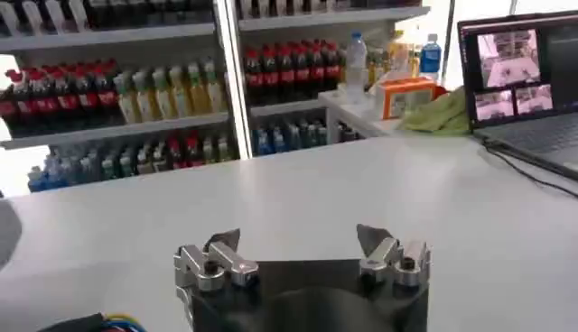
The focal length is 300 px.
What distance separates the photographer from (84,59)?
1403 mm

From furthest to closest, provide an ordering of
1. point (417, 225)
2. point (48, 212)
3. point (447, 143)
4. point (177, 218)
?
point (447, 143) → point (48, 212) → point (177, 218) → point (417, 225)

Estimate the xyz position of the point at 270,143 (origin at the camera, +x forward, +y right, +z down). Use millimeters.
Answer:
(1445, -106, -132)

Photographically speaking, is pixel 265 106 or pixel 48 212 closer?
pixel 48 212

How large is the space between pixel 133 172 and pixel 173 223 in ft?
3.44

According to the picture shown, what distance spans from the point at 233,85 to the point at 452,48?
102.5 centimetres

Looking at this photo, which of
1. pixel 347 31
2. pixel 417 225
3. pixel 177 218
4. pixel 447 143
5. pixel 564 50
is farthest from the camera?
pixel 347 31

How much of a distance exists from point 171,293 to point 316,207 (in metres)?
0.23

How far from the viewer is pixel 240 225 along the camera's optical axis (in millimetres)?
419

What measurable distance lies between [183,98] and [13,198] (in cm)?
80.4

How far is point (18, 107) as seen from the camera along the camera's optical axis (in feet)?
3.77

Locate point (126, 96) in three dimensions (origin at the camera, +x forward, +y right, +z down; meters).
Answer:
(1.216, -0.679, -0.305)

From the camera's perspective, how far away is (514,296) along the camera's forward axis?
0.923 ft

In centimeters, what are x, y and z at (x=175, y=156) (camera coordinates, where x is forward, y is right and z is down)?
(132.5, -51.9, -6.6)

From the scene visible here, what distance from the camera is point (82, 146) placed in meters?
1.42

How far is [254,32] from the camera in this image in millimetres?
1499

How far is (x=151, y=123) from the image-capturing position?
1.25 meters

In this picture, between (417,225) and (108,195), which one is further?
(108,195)

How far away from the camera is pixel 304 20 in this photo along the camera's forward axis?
124.6 cm

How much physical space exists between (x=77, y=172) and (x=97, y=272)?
1.16m

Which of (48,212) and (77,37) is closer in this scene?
(48,212)

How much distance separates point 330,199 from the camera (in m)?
0.47

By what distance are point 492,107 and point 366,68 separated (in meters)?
0.81
